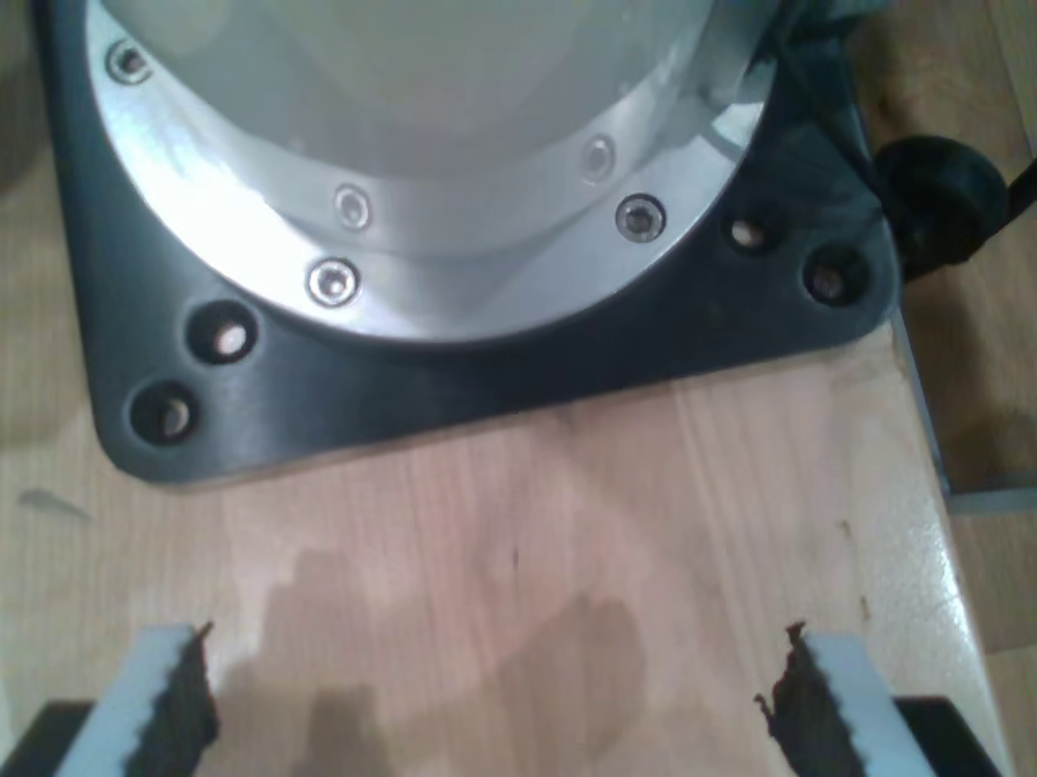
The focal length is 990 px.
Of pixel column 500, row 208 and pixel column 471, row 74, pixel column 471, row 74 is higher.
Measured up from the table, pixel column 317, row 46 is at 7.3 cm.
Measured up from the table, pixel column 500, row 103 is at 5.8 cm.
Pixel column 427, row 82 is 6.6 cm above the table.
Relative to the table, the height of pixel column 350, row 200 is 2.9 cm.
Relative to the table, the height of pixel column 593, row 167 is 2.2 cm.
